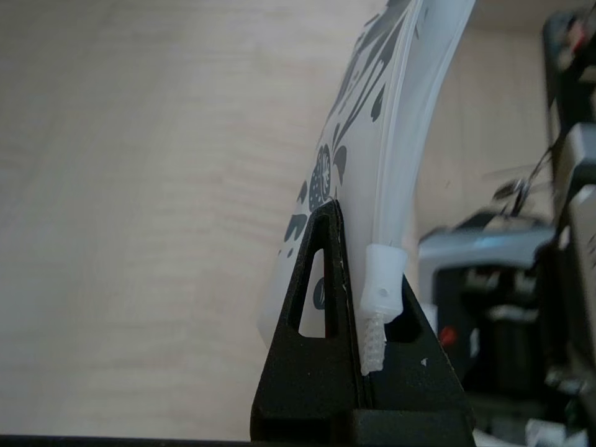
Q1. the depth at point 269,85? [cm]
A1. 30.0 cm

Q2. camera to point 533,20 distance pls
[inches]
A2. 54.6 in

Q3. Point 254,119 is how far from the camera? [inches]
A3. 11.2 in

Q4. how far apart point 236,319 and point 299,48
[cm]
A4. 21.8 cm

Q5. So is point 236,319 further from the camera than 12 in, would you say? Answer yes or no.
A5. no

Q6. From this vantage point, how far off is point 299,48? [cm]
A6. 31.9 cm

